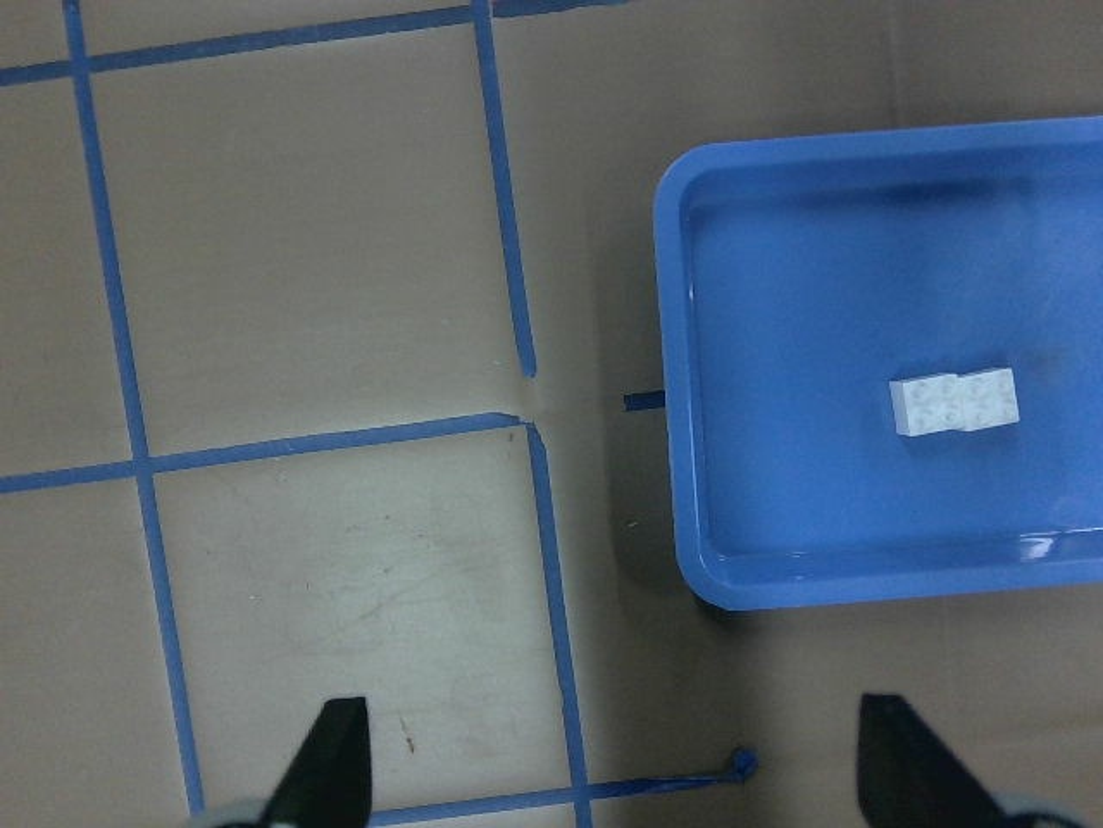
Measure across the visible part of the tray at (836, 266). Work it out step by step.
True span ≈ 26.4 cm
Edges: (875, 133), (906, 596)
Span in pixels = √((906 - 875)² + (596 - 133)²) = 464 px
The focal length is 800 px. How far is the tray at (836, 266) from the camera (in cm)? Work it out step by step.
Distance from the camera = focal length · true span / span in pixels = 800 · 26.4 / 464 = 45.5 cm
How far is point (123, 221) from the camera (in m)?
0.478
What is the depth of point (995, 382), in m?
0.465
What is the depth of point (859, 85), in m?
0.474
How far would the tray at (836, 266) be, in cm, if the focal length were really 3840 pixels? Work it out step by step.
Distance from the camera = focal length · true span / span in pixels = 3840 · 26.4 / 464 = 218.5 cm
